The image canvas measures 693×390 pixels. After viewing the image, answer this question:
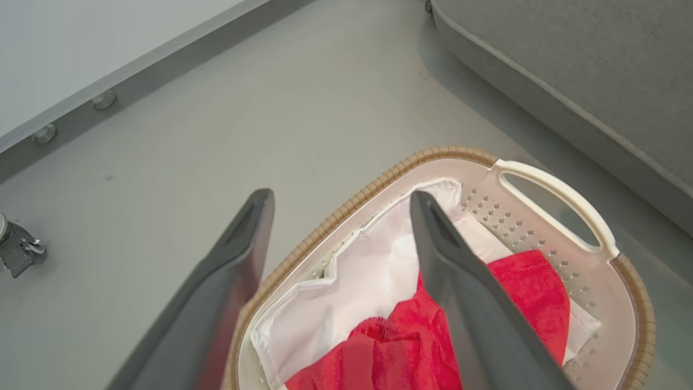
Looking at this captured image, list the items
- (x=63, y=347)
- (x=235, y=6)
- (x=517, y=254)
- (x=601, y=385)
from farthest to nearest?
(x=235, y=6) → (x=63, y=347) → (x=517, y=254) → (x=601, y=385)

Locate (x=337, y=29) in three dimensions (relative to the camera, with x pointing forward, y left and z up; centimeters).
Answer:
(63.4, 1.7, 30.7)

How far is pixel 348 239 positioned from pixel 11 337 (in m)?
0.480

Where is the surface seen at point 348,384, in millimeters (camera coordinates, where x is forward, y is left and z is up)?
(249, -2, -144)

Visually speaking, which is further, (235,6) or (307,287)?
(235,6)

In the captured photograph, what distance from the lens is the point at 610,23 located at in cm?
30.4

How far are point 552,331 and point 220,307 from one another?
0.309 meters

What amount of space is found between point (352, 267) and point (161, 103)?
46.0cm

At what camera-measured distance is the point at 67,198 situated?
494 mm

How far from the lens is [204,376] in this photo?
0.203ft

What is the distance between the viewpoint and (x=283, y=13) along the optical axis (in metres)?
0.657

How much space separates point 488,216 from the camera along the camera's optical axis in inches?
14.27

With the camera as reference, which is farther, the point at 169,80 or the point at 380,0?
the point at 380,0

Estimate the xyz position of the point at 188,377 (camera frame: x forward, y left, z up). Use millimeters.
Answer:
(58, 29, -33)

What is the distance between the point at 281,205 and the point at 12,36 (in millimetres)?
390

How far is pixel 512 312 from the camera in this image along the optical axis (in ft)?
0.238

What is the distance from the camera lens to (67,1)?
393mm

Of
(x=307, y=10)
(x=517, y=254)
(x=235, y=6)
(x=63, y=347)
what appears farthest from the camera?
(x=307, y=10)

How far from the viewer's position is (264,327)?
277mm

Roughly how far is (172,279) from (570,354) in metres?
0.456

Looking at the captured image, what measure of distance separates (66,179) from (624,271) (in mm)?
718

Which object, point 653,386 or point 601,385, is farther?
point 653,386

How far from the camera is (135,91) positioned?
583 millimetres
